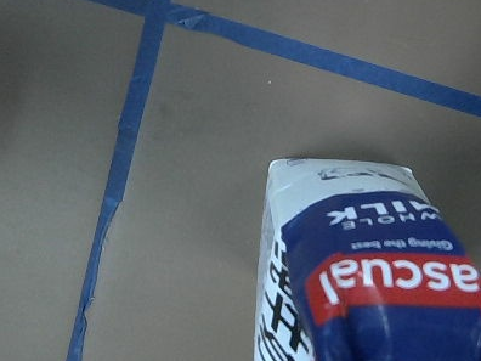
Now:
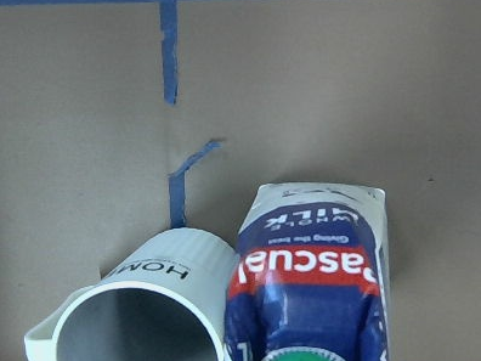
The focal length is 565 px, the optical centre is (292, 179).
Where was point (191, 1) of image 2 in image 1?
out of view
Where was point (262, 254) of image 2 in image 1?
moved
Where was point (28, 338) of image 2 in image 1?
out of view
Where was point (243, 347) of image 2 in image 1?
moved
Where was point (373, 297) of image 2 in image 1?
moved
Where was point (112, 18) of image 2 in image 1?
out of view
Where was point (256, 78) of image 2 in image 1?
out of view
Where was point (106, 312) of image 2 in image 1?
out of view
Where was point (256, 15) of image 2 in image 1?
out of view
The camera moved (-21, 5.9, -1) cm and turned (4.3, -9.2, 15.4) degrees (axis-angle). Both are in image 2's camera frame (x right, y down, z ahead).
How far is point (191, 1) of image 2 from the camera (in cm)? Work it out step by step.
Match in image 1: out of view, so can't triangulate
Depth by eye ≈ 32.0 cm
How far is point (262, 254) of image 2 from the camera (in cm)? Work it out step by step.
Match in image 1: it moved, so can't triangulate
Depth by eye ≈ 17.9 cm
